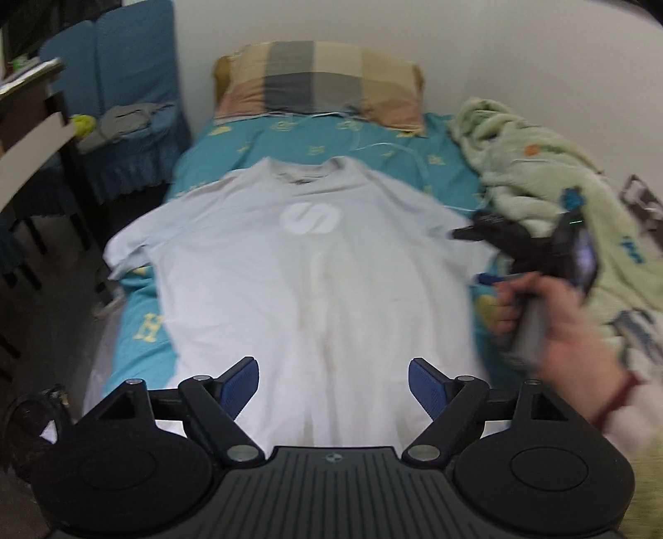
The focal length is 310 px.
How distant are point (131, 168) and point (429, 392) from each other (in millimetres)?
1152

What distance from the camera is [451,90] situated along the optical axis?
3.840 ft

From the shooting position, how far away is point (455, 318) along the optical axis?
1.387ft

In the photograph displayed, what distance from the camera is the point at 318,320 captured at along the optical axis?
15.69 inches

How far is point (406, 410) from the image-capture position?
33.6 cm

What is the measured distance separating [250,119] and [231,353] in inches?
31.28

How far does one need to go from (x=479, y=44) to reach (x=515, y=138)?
88.9cm

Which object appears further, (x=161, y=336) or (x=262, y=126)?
(x=262, y=126)

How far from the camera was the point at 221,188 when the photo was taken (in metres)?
0.560

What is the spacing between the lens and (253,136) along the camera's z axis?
0.754 metres

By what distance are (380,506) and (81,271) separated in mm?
1343

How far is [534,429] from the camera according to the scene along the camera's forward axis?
0.200 ft

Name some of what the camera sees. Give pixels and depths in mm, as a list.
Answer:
- pale grey T-shirt (314, 265): 462 mm
- checked pillow (319, 81): 886 mm
- pale green fleece blanket (551, 174): 454 mm
- blue covered chair (124, 91): 873 mm
- teal bed sheet (257, 137): 760 mm

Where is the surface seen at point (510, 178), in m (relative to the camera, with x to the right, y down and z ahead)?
(0.368, -0.235, 0.542)

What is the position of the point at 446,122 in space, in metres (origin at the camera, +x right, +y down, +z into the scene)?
(0.424, -0.637, 0.993)

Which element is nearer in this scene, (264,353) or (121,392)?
(121,392)

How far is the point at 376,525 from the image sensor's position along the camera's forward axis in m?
0.040

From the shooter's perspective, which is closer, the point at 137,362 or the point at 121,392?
the point at 121,392
